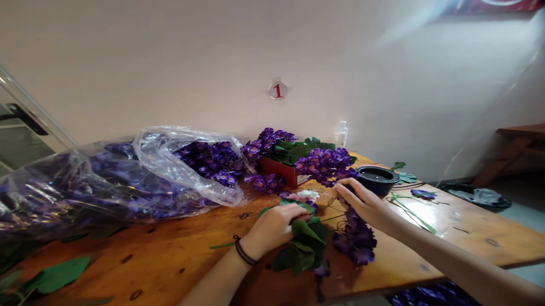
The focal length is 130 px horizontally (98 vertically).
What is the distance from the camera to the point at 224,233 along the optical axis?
33.3cm

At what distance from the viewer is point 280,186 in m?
0.470

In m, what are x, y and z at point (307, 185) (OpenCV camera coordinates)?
(0.132, 0.159, 0.495)

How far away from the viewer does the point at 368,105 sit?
74.4cm

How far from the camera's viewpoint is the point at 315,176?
15.20 inches

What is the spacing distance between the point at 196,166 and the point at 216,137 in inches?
7.73

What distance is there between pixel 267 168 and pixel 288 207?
0.343m

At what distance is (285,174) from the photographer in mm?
498

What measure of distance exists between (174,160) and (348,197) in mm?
514

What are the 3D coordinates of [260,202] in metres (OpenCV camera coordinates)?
(-0.036, 0.209, 0.431)

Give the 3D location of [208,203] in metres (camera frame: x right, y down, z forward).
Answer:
(-0.199, 0.206, 0.417)

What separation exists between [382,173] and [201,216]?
1.965 ft

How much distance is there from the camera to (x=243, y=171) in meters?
0.581

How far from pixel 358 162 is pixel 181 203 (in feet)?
2.432

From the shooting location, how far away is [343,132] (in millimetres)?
758

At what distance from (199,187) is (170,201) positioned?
14.0 centimetres

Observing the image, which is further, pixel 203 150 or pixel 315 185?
pixel 203 150

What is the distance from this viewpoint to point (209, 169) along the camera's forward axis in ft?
1.917

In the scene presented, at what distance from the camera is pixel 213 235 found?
331mm
